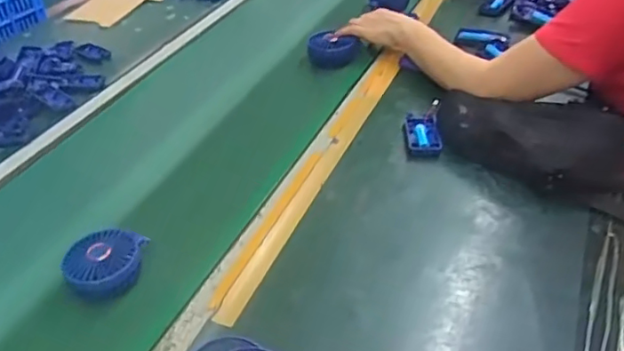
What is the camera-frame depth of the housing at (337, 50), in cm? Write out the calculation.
Opposite edges: (306, 48), (361, 48)
Real size parallel to the image plane ≈ 10.4 cm
Size in the image = 361 - 306 = 55 px
Focal length ≈ 580 px
Depth = focal length × real size / size in the image = 580 × 10.4 / 55 = 109.7 cm
